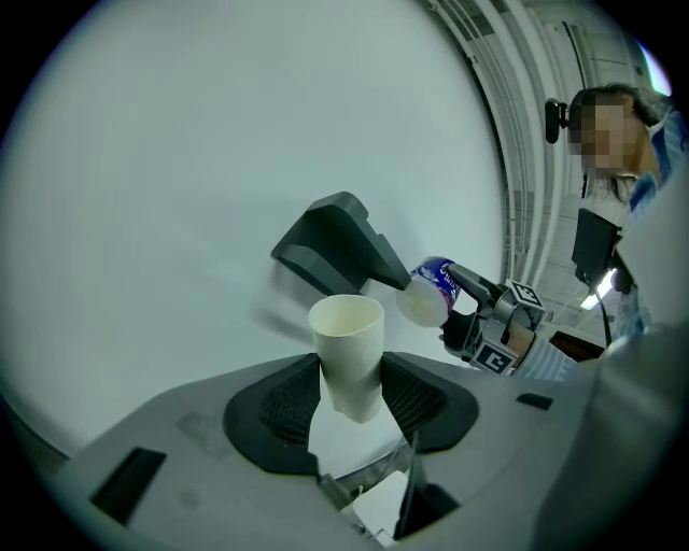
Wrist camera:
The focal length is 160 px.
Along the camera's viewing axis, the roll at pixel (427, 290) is 9 in out.
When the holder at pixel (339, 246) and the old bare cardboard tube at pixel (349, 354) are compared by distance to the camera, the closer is the old bare cardboard tube.
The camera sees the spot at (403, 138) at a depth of 11 in.
